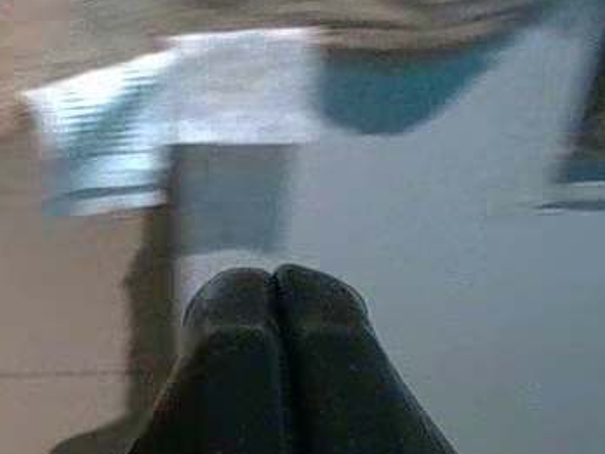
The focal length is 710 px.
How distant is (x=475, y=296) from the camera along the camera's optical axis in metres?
0.478

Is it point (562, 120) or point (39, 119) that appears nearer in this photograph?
point (39, 119)

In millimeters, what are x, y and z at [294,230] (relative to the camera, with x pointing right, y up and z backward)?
(-5, -2, -426)

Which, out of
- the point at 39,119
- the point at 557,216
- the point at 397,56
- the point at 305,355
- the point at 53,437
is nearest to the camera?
the point at 305,355

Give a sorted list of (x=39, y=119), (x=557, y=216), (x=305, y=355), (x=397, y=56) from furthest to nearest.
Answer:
(x=557, y=216) → (x=397, y=56) → (x=39, y=119) → (x=305, y=355)

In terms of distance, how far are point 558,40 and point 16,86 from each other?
270 millimetres

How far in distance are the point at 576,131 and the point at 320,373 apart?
37.7 cm

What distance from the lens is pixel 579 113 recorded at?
1.327ft

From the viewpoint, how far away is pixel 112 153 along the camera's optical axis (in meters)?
0.307

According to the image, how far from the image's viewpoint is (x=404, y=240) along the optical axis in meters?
0.442

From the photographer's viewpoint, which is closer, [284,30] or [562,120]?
[284,30]

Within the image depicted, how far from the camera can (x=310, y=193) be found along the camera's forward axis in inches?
16.24

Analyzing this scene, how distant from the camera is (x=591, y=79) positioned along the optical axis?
0.391m

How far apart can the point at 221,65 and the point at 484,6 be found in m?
0.124

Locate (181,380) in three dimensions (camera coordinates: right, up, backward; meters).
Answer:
(-0.012, -0.016, -0.071)

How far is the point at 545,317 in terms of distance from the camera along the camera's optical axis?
19.57 inches

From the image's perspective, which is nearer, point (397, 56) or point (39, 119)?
point (39, 119)

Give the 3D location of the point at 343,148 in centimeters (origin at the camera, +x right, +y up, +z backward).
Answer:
(2.2, 4.3, -39.9)

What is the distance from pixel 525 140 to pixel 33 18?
0.885 feet

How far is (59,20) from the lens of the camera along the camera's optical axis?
28.6cm

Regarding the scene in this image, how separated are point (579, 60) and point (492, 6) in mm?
74

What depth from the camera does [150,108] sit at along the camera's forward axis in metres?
0.313

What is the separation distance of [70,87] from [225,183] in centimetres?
13.2
